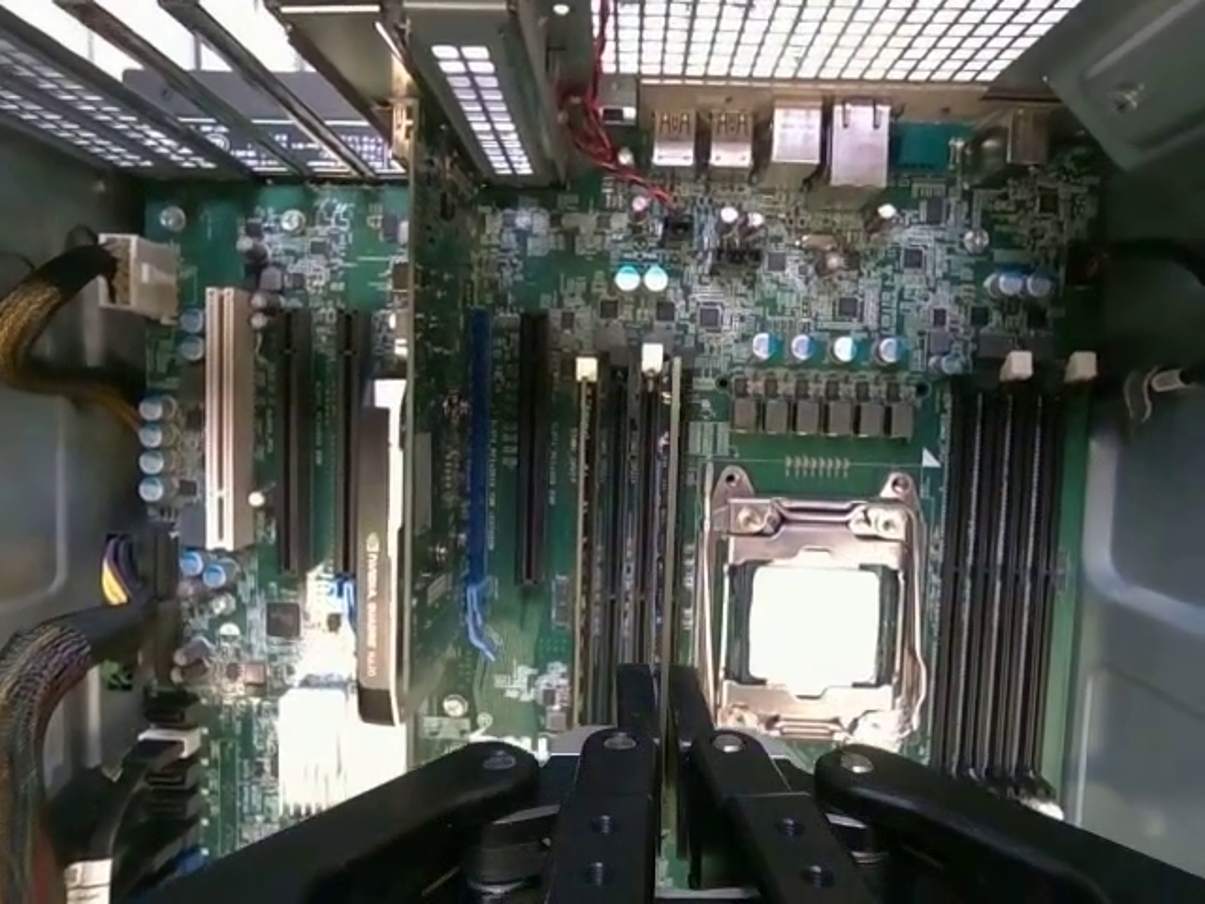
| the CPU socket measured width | 7.6 cm |
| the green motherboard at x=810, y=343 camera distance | 24.0 cm |
